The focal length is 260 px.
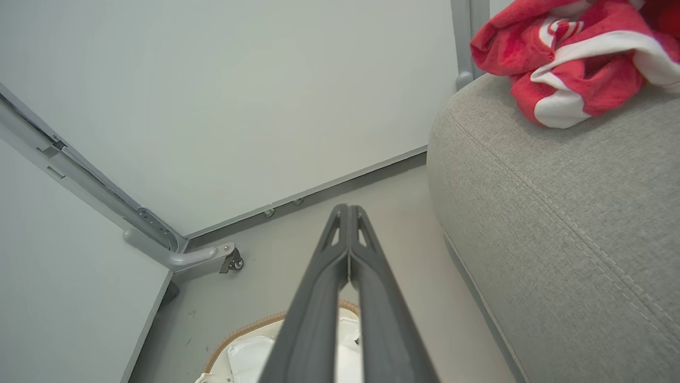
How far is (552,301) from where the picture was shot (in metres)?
0.197

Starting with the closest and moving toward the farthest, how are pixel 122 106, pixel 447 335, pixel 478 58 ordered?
pixel 478 58 < pixel 447 335 < pixel 122 106

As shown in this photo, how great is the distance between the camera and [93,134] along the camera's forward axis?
2.042 feet

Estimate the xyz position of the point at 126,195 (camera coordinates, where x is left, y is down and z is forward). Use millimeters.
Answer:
(619, 12, 740)

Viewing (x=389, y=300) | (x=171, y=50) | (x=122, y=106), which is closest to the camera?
(x=389, y=300)

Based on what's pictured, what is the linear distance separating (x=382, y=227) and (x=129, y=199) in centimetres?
73.4

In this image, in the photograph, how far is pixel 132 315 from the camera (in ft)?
2.011

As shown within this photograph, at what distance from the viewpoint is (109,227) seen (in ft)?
2.070

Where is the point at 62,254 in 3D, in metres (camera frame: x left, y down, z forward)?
(0.582, 0.132, 0.521)

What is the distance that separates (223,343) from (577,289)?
488 mm

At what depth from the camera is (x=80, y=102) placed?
0.572m

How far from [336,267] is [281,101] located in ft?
1.994

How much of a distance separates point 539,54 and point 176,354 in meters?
0.903

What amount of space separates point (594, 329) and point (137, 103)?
82.4cm

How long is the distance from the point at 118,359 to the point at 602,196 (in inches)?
33.86

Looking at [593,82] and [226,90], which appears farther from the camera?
[226,90]

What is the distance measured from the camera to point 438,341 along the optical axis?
1.480 ft

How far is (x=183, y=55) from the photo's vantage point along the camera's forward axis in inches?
21.16

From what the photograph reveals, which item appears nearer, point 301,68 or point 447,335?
point 447,335

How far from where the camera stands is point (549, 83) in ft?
0.674

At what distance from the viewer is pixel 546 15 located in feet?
0.736

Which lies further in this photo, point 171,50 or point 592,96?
point 171,50

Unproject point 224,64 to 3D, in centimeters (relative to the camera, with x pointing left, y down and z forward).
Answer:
(24.9, -27.5, 55.8)
